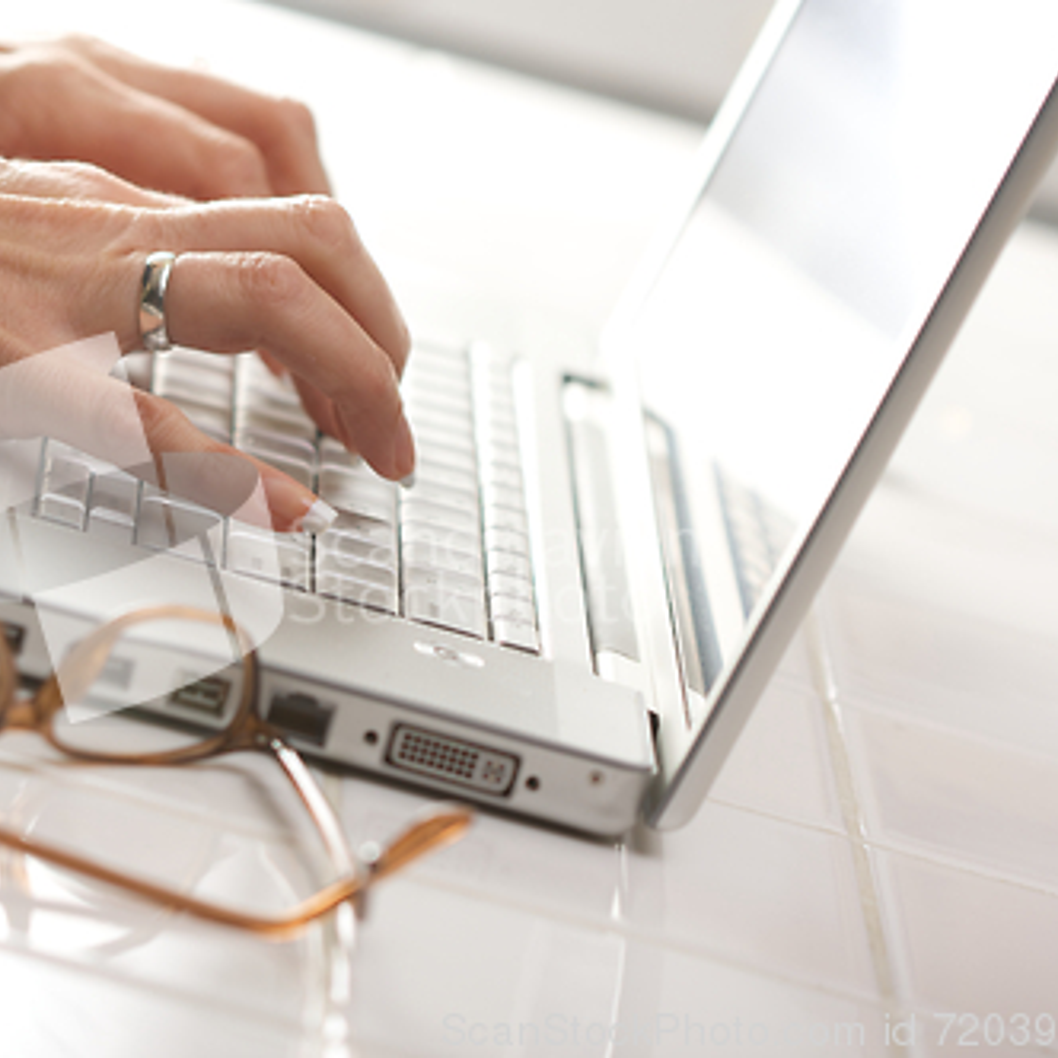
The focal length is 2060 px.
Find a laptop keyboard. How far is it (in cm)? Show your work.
Pixel: (374, 524)
Opposite edges: (49, 454), (527, 524)
Apparent size = sqrt((527 - 49)^2 + (524 - 454)^2) = 483 px
True size ≈ 10.2 cm
Depth = focal length * true size / apparent size = 2060 * 10.2 / 483 = 43.5 cm
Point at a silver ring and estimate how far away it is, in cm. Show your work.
Pixel: (154, 304)
Opposite edges: (154, 352), (157, 253)
Apparent size = sqrt((157 - 154)^2 + (352 - 253)^2) = 99 px
True size ≈ 2.1 cm
Depth = focal length * true size / apparent size = 2060 * 2.1 / 99 = 43.7 cm
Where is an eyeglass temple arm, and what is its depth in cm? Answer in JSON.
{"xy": [113, 877], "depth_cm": 33.5}
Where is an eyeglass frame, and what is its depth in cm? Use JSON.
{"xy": [39, 724], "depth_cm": 35.2}
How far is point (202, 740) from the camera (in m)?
0.372
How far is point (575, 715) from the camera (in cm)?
37.7
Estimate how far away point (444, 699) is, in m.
0.369
